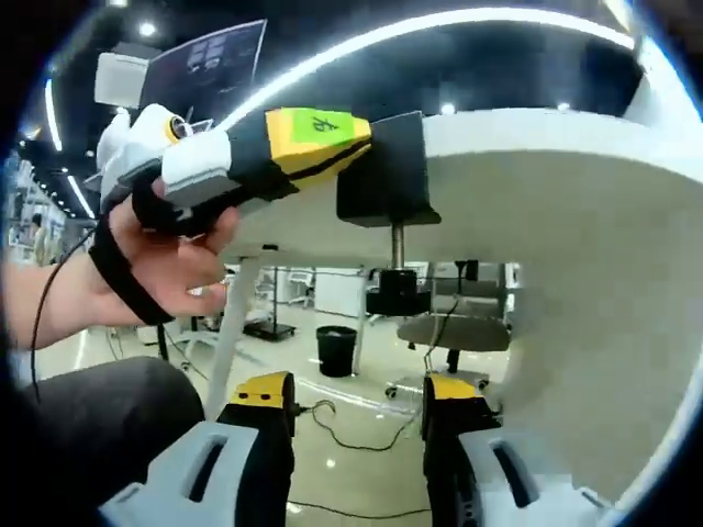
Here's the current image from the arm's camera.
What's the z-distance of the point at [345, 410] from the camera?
approximately 93.5 centimetres

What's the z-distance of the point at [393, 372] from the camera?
approximately 133.8 centimetres

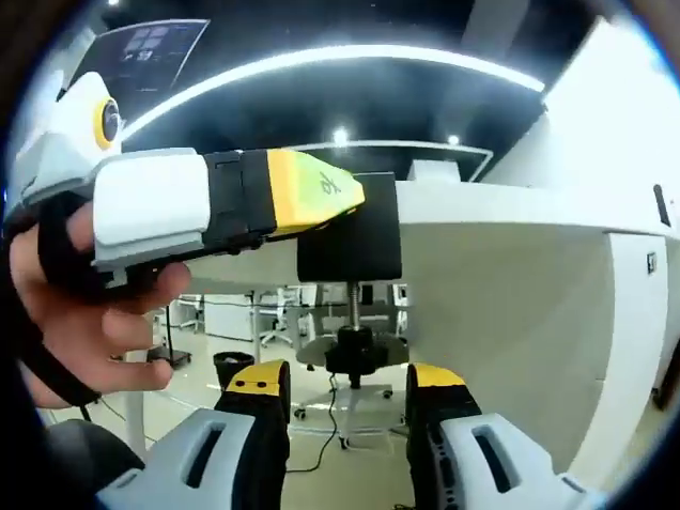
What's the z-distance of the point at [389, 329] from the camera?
approximately 120.3 centimetres

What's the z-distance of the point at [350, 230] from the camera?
approximately 10.7 centimetres

